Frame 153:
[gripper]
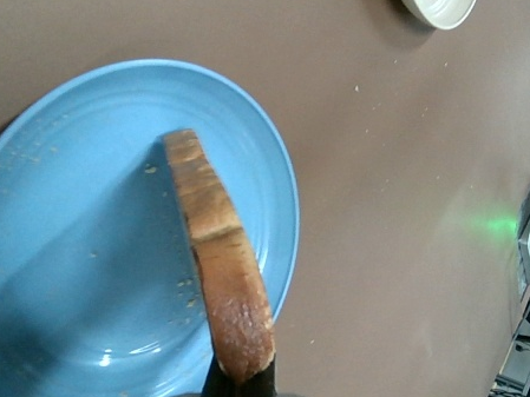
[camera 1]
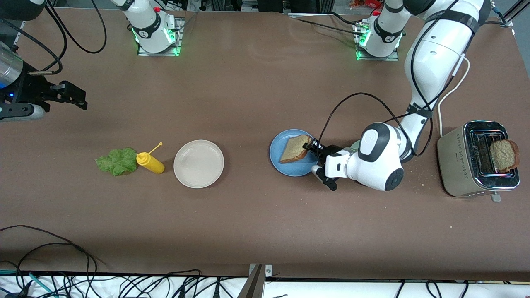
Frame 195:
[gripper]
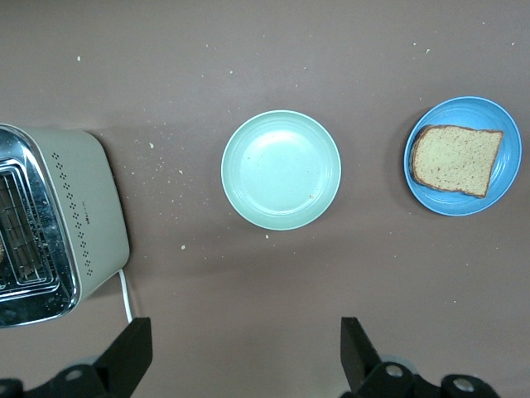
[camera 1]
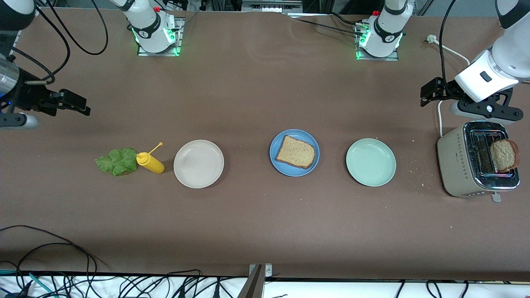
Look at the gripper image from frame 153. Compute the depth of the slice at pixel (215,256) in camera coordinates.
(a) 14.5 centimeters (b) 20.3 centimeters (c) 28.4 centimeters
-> (a)
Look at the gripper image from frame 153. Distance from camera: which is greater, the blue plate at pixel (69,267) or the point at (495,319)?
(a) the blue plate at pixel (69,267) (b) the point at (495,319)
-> (b)
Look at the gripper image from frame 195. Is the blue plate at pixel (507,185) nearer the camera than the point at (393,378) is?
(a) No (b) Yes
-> (a)
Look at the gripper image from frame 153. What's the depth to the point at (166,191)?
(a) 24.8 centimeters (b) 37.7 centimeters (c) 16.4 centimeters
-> (a)
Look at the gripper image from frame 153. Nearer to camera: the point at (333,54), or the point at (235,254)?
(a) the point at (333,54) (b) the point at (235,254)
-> (b)
